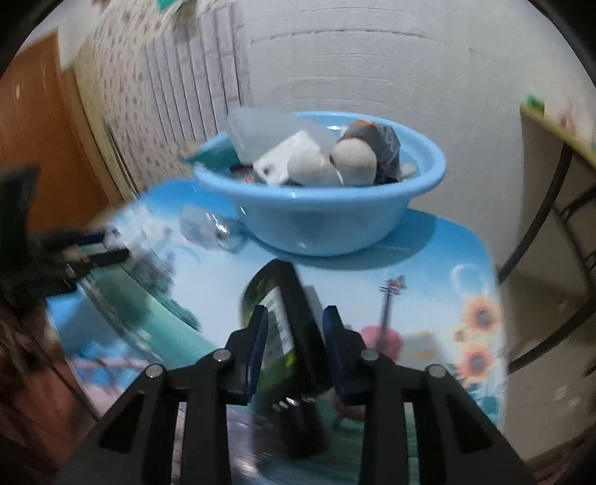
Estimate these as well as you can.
Q: Need depth of pixel 122,194 from the camera. (Unit: inches)
A: 61.0 inches
Q: Need depth of the dark green bottle seen at 294,321 from the camera. (Unit: inches)
A: 4.9 inches
Q: Need depth of pixel 106,206 from the camera. (Unit: inches)
A: 61.4 inches
Q: Need depth of pixel 450,249 from the camera. (Unit: inches)
A: 8.3 inches
